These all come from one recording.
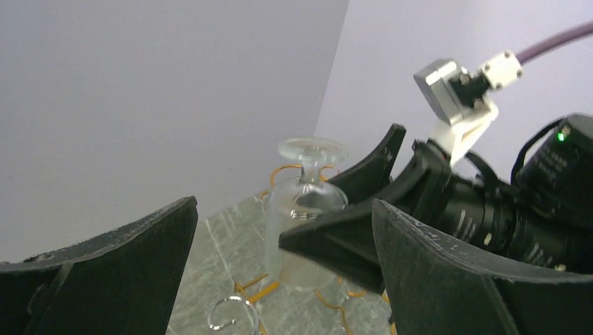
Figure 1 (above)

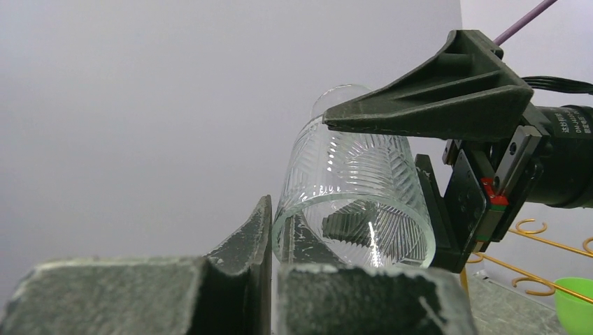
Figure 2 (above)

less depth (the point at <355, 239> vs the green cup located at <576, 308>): point at <355, 239>
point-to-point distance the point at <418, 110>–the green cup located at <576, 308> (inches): 23.9
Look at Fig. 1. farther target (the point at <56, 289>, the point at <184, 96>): point at <184, 96>
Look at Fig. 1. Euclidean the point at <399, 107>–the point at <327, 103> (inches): 8.8
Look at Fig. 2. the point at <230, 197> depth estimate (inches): 24.9
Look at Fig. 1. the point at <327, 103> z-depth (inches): 34.5
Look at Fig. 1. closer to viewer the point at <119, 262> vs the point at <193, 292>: point at <119, 262>
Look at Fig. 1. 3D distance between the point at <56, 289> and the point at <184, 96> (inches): 21.8
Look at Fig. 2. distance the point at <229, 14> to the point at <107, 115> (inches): 11.8
